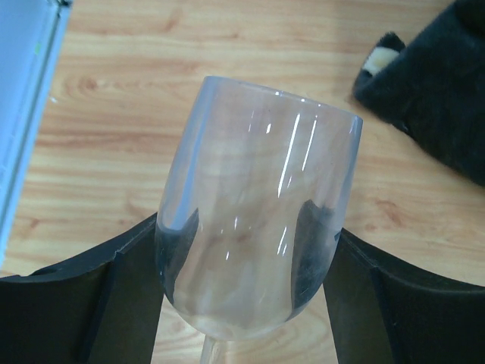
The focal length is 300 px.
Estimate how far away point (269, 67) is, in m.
0.253
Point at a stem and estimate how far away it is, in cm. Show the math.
Location: (214, 353)
Edges: (202, 349), (221, 353)
Size in the image = √((221 - 202)² + (353 - 349)²) = 19 px
Real size ≈ 1.3 cm
Distance = focal length · real size / size in the image = 300 · 1.3 / 19 = 20.5 cm
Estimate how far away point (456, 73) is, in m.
0.179
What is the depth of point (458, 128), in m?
0.187
